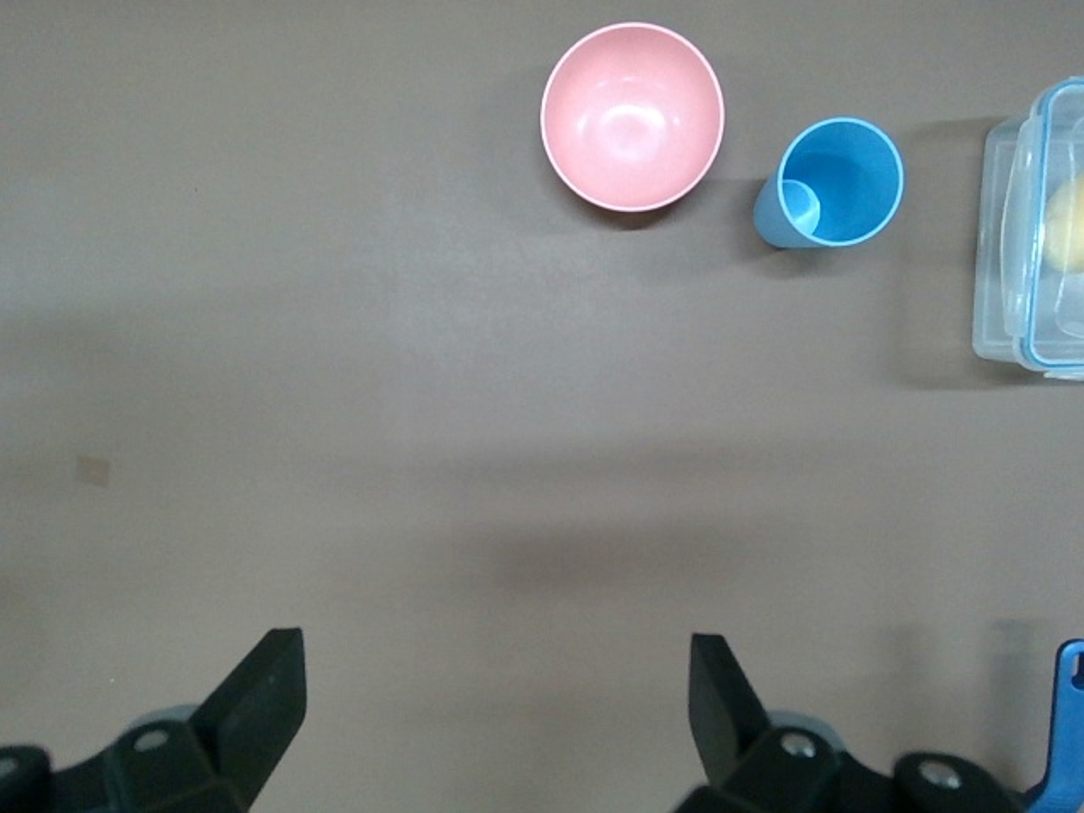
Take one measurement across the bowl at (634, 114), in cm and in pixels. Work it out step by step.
True span ≈ 13.5 cm
Opposite edges: (541, 116), (724, 116)
Span in the image = 724 − 541 = 183 px
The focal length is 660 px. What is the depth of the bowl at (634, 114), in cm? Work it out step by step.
Distance from the camera = focal length × true span / span in the image = 660 × 13.5 / 183 = 48.7 cm
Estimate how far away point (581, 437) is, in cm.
55.5
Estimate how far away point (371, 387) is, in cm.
55.6
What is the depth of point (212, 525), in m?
0.57
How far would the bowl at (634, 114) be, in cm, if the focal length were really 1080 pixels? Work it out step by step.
Distance from the camera = focal length × true span / span in the image = 1080 × 13.5 / 183 = 79.7 cm
